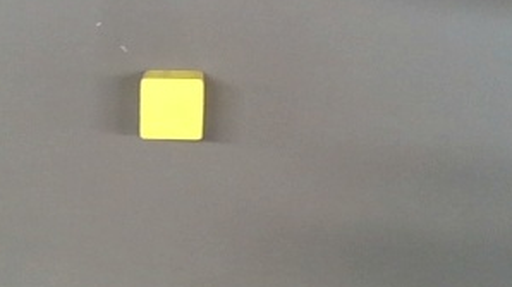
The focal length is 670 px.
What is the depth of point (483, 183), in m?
0.58
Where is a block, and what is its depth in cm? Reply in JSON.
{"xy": [172, 107], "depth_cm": 52.3}
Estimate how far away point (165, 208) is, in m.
0.60
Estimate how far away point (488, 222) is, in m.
0.58
